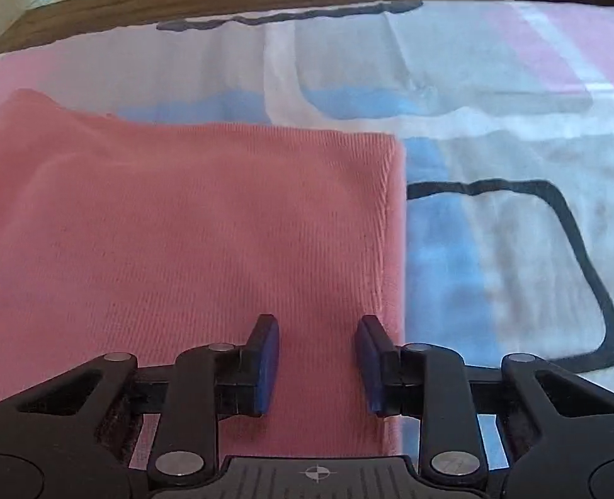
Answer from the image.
| which nearer point (200, 142) or point (39, 31) | point (200, 142) |
| which nearer point (335, 181) or point (139, 84) | point (335, 181) |
| which nearer point (72, 118) or point (14, 349) | point (14, 349) |
| depth of point (480, 159) | 234 millimetres |
| point (480, 159) to point (200, 142) dist | 144 millimetres |
| line length point (72, 118) to point (139, 84) | 121 millimetres |
| point (14, 349) / point (335, 181) distance | 135 millimetres |
